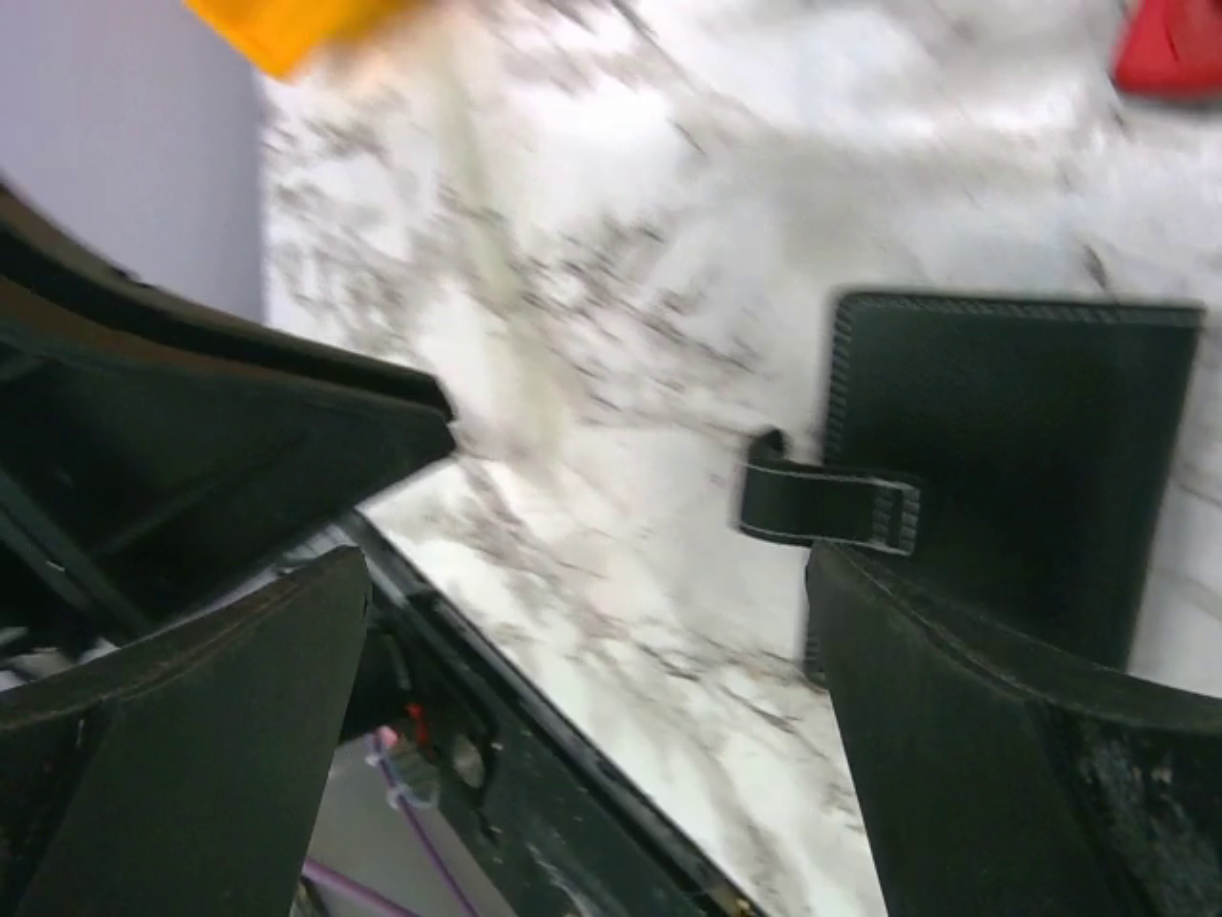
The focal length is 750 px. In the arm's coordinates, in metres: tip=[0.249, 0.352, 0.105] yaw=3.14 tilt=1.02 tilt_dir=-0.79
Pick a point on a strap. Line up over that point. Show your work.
Strap: at (795, 505)
Spot straight below the gripper: (763, 507)
Gap right in the picture: about 0.007 m
Gap up in the picture: about 0.001 m
Picture right, in the arm's axes = (cos(yaw), sin(yaw)) = (cos(3.14), sin(3.14)) = (-1.000, 0.002)
Picture up, in the arm's axes = (-sin(yaw), cos(yaw)) = (-0.002, -1.000)
Move = gap right * picture right + gap up * picture up = 0.007 * (-1.000, 0.002) + 0.001 * (-0.002, -1.000) = (-0.007, -0.001) m
Target = tip + move = (0.249, 0.352) + (-0.007, -0.001) = (0.242, 0.351) m
Length of the move = sqrt((-0.007)^2 + (-0.001)^2) = 0.007 m
Lined up before moving (within 0.02 m)? 0.007 < 0.02, so yes
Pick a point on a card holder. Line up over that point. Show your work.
Card holder: at (999, 447)
Spot straight below the gripper: (763, 507)
Gap right in the picture: about 0.046 m
Gap up in the picture: about 0.018 m
Picture right, in the arm's axes = (cos(yaw), sin(yaw)) = (cos(3.14), sin(3.14)) = (-1.000, 0.002)
Picture up, in the arm's axes = (-sin(yaw), cos(yaw)) = (-0.002, -1.000)
Move = gap right * picture right + gap up * picture up = 0.046 * (-1.000, 0.002) + 0.018 * (-0.002, -1.000) = (-0.046, -0.018) m
Target = tip + move = (0.249, 0.352) + (-0.046, -0.018) = (0.203, 0.334) m
Length of the move = sqrt((-0.046)^2 + (-0.018)^2) = 0.049 m
Lined up before moving (within 0.02 m)? 0.049 >= 0.02, so no
